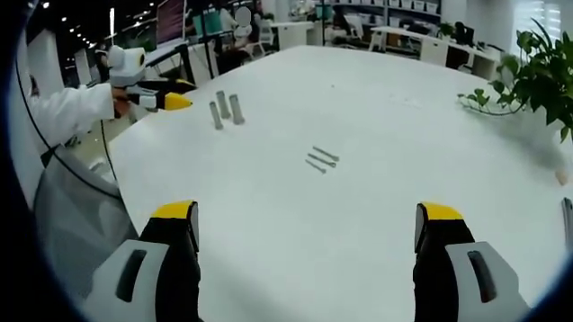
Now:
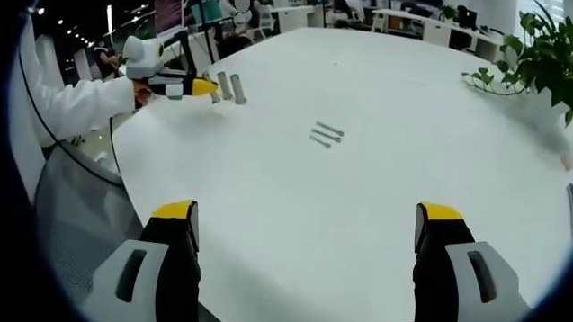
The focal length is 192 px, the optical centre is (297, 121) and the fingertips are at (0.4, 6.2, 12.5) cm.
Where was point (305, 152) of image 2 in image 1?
[299, 176]
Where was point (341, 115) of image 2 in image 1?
[336, 138]
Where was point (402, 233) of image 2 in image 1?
[397, 246]
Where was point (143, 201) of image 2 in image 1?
[139, 211]
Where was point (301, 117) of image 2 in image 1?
[297, 139]
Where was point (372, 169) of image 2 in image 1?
[366, 193]
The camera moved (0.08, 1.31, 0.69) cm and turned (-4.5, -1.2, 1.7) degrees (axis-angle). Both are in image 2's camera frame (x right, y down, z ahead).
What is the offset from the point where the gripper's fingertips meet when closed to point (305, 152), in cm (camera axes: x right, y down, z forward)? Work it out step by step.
In image 1: (299, 176)
Lens distortion: small
Without the rotation = (299, 176) rotated by (4.5, 1.2, -1.7) degrees = (304, 160)
Disparity in y = 160 − 152 = 8 px, too small to triangulate
Depth ≈ 27.4 cm
Right of the camera = (x − centre x) × depth ÷ focal length = (305 − 297) × 27.4 ÷ 192 = 1.1 cm
Down from the camera = (y − centre y) × depth ÷ focal length = (152 − 121) × 27.4 ÷ 192 = 4.4 cm
From the fingertips = (right, down, depth) − fingertips = (1.1, 4.4, 27.4) − (0.4, 6.2, 12.5) = (0.7, -1.8, 14.9) cm
Is that point where the fingertips would close? no
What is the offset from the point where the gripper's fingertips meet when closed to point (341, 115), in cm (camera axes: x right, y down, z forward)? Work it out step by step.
In image 1: (336, 138)
Lens distortion: small
Without the rotation = (336, 138) rotated by (4.5, 1.2, -1.7) degrees = (340, 122)
Disparity in y = 122 − 115 = 7 px, too small to triangulate
Depth ≈ 33.5 cm
Right of the camera = (x − centre x) × depth ÷ focal length = (341 − 297) × 33.5 ÷ 192 = 7.7 cm
Down from the camera = (y − centre y) × depth ÷ focal length = (115 − 121) × 33.5 ÷ 192 = -1.0 cm
From the fingertips = (right, down, depth) − fingertips = (7.7, -1.0, 33.5) − (0.4, 6.2, 12.5) = (7.3, -7.2, 21.0) cm
Is that point where the fingertips would close? no
